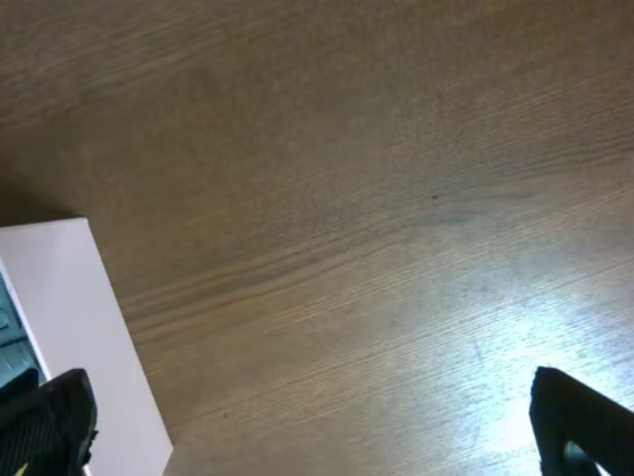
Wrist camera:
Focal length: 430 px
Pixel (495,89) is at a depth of 12 inches.
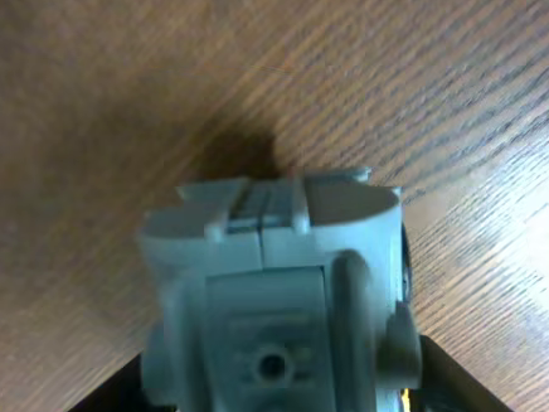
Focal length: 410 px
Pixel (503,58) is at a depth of 5 inches.
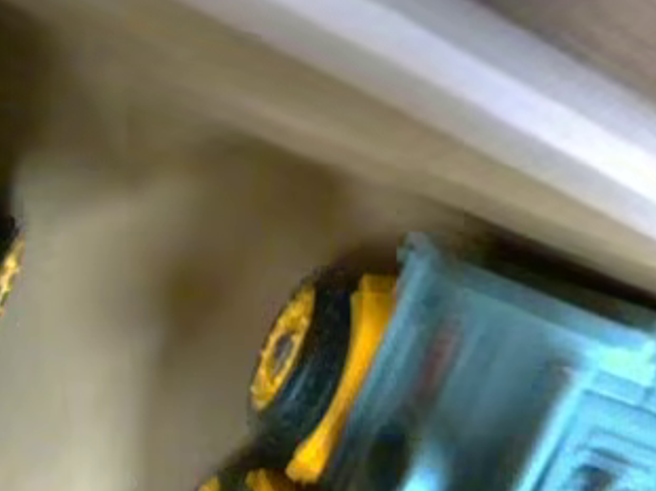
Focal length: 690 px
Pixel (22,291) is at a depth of 5 inches.
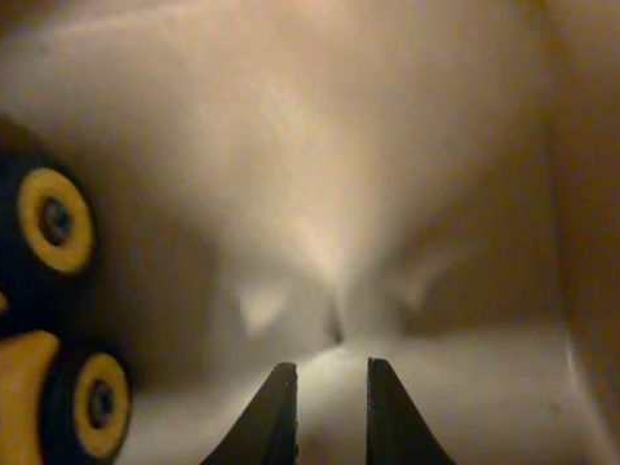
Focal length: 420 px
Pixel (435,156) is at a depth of 4 inches.
